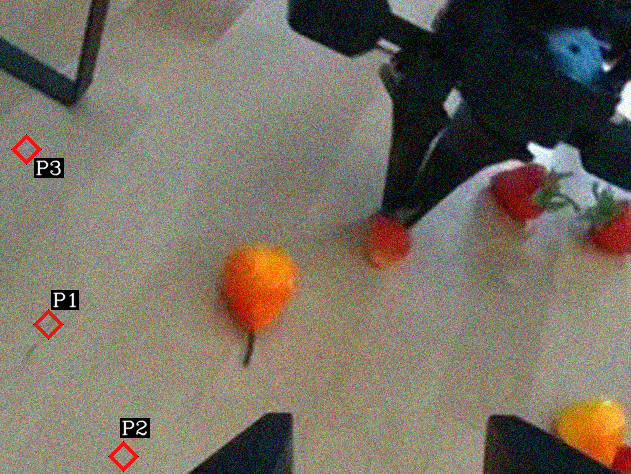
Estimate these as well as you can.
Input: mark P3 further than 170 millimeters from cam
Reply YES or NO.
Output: YES.
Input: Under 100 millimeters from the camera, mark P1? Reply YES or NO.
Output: NO.
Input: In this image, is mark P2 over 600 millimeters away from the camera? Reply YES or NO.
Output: NO.
